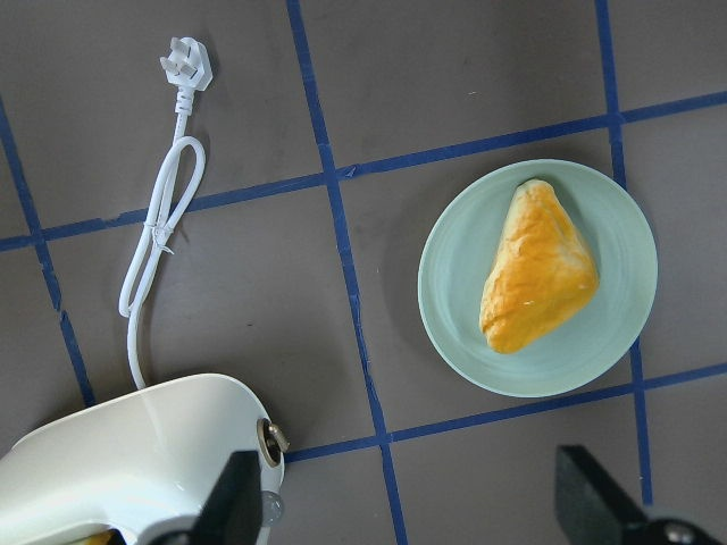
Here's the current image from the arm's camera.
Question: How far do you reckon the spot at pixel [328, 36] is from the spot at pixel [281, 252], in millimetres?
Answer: roughly 178 millimetres

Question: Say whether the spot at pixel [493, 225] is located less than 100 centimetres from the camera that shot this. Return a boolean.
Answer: true

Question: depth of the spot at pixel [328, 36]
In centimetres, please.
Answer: I'd say 41.4 centimetres.

